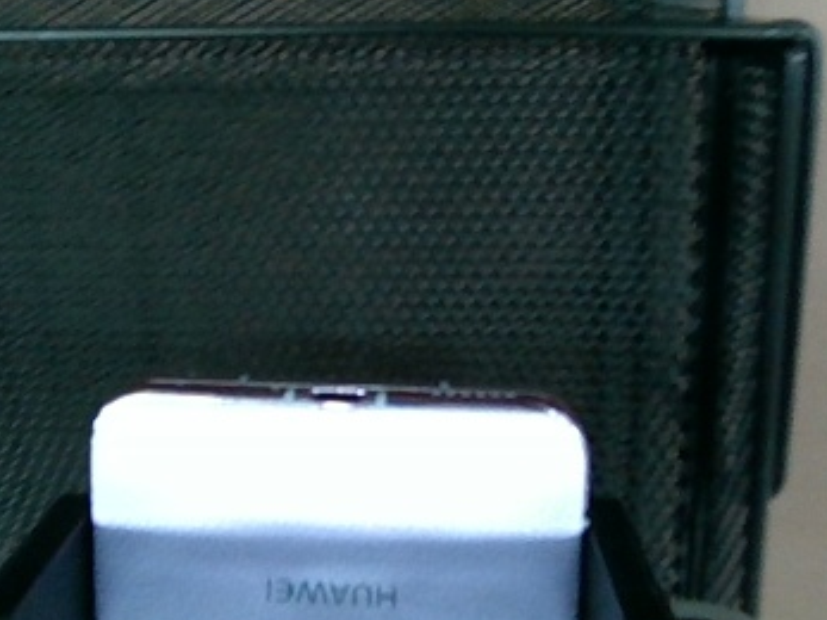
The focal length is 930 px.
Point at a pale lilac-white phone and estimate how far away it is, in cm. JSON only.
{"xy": [337, 573], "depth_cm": 13.6}
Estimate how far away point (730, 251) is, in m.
0.164
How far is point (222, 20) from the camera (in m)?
0.289
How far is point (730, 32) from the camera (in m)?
0.148
